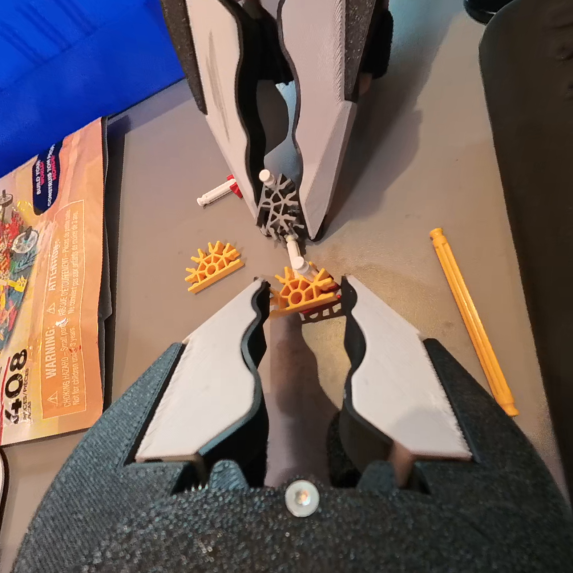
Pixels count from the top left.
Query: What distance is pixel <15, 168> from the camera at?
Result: 32.0 cm.
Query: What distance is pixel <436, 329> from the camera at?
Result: 12.8 cm.
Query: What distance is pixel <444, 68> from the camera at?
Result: 17.2 cm.
